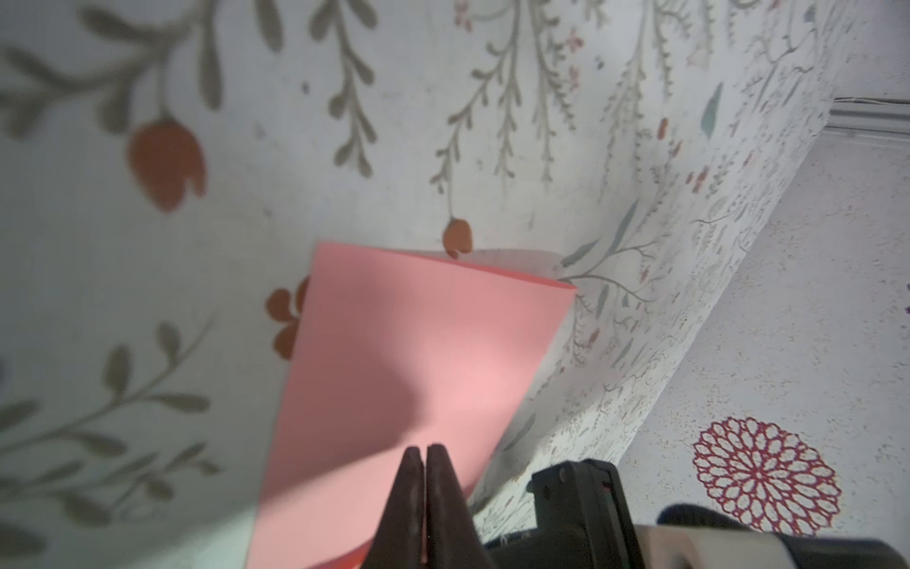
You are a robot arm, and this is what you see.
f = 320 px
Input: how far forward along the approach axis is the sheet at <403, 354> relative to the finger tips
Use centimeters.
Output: 0.6
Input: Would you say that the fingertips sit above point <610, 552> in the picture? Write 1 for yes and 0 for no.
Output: 1
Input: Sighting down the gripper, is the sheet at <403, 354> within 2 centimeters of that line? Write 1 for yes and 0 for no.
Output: 0
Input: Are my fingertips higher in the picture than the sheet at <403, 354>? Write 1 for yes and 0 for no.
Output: 0
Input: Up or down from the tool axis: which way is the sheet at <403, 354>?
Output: up
